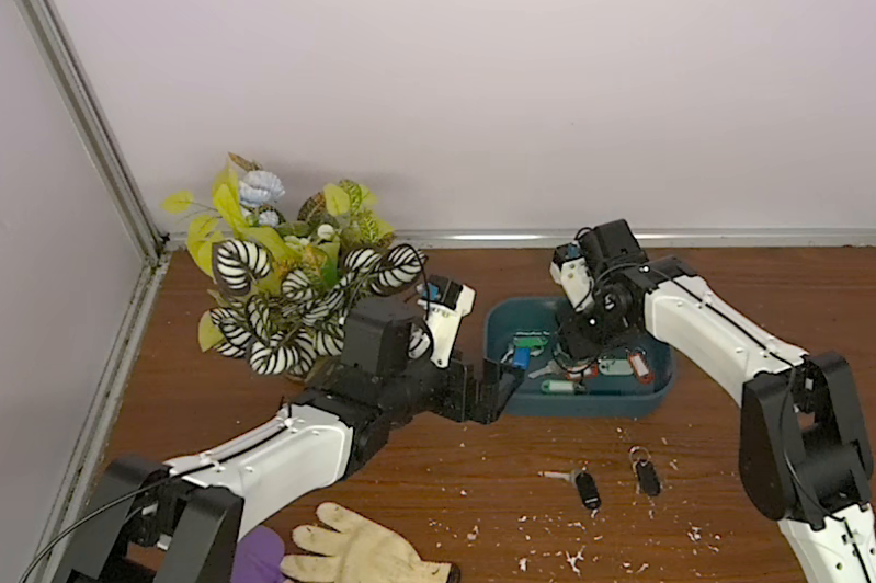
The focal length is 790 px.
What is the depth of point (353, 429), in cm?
67.7
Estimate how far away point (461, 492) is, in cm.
97.2
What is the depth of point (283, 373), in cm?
84.3
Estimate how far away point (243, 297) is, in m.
0.843
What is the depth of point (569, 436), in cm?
102.0
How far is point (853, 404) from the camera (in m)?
0.665
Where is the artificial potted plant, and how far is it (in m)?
(296, 286), 0.875 m
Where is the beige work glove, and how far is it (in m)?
(348, 564), 0.900 m
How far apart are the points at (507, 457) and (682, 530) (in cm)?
22.7
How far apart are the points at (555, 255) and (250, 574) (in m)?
0.533
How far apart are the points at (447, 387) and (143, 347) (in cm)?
52.9
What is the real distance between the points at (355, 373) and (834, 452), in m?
0.424
